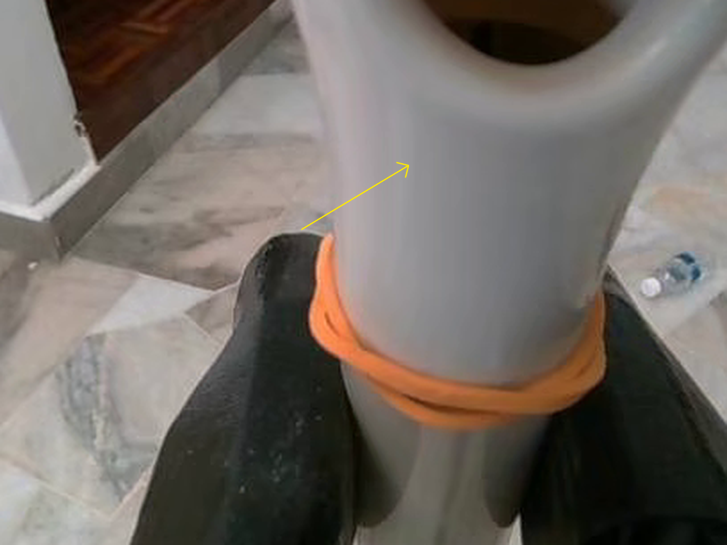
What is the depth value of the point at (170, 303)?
1125 mm.

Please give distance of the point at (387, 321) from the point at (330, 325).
6 mm.

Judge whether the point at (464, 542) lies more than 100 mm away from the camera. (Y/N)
N.

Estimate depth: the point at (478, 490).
71 mm.

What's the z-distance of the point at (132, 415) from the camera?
983 mm.

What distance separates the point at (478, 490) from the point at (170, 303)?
1098 mm.

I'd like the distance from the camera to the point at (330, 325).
64 mm.

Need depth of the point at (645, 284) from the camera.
1134 mm.

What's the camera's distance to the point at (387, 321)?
61 mm.

